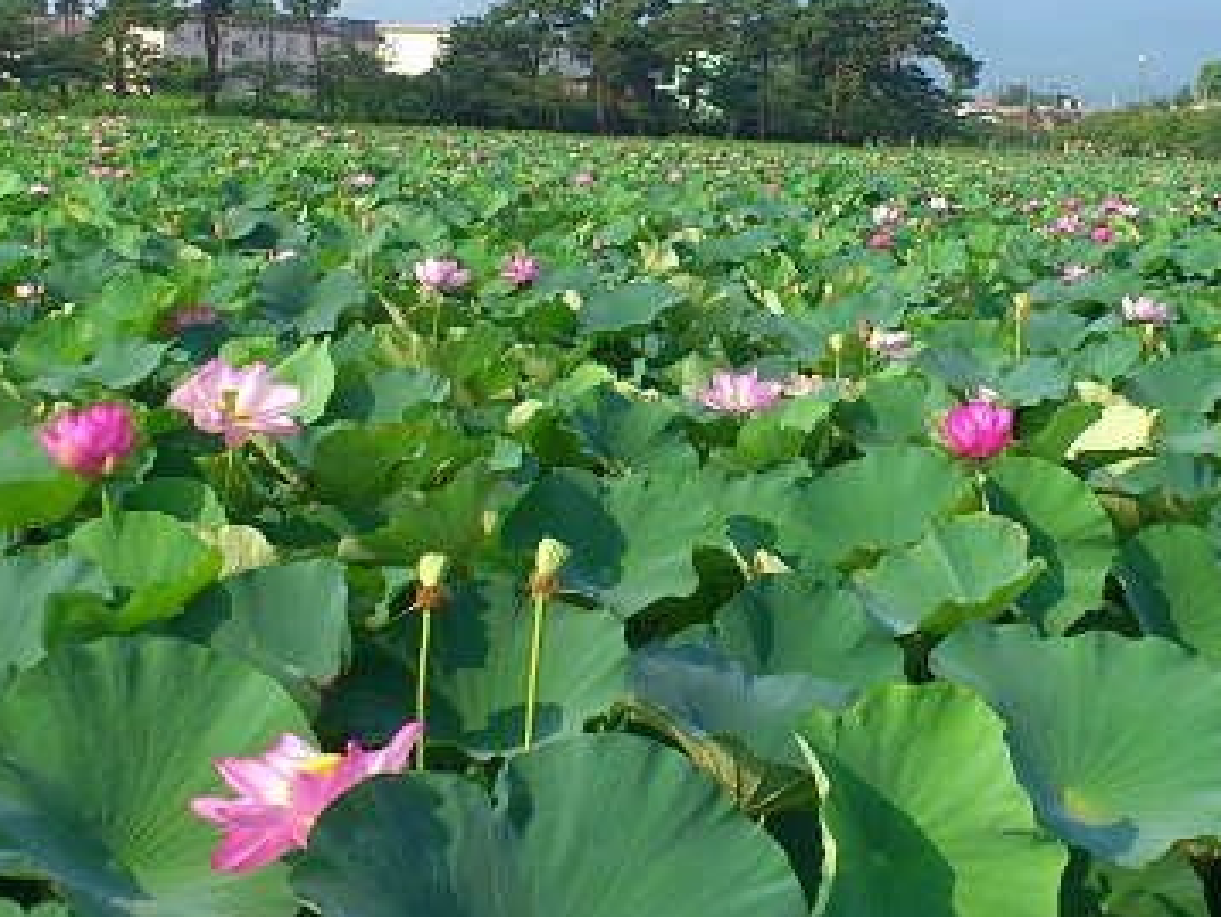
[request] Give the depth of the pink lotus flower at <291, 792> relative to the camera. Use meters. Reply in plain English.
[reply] The distance from the camera to the pink lotus flower at <291, 792> is 1.89 m.
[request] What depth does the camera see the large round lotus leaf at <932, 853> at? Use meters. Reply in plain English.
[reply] The camera is separated from the large round lotus leaf at <932, 853> by 1.89 m.
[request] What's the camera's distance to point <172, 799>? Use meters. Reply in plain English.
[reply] The depth at point <172, 799> is 1.90 m.
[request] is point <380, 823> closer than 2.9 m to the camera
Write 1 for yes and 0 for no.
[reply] 1
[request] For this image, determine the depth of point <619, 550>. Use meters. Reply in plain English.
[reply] Point <619, 550> is at a depth of 1.99 m.
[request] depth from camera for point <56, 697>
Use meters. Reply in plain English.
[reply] From where the picture was taken, point <56, 697> is about 1.90 m away.
